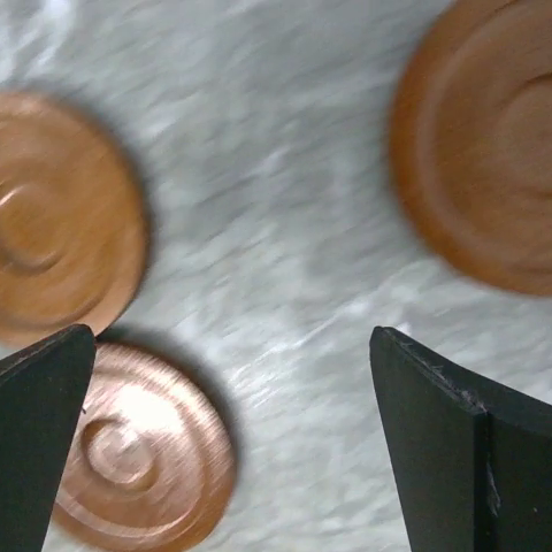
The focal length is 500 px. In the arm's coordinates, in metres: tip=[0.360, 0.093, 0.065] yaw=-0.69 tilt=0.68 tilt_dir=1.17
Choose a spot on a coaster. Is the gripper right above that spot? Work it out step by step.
Coaster: at (27, 201)
Going straight down, the gripper lands at: (269, 289)
Error right in the image ~ -0.102 m
Error up in the image ~ 0.035 m
Image right, in the arm's axes = (cos(yaw), sin(yaw)) = (cos(-0.69), sin(-0.69)) = (0.771, -0.637)
Image up, in the arm's axes = (-sin(yaw), cos(yaw)) = (0.637, 0.771)
Move = error right * image right + error up * image up = -0.102 * (0.771, -0.637) + 0.035 * (0.637, 0.771) = (-0.056, 0.092) m
Target = tip + move = (0.360, 0.093) + (-0.056, 0.092) = (0.304, 0.185) m
Distance to move = sqrt((-0.056)**2 + 0.092**2) = 0.108 m
Lined up (within 0.02 m)? 0.108 >= 0.02, so no
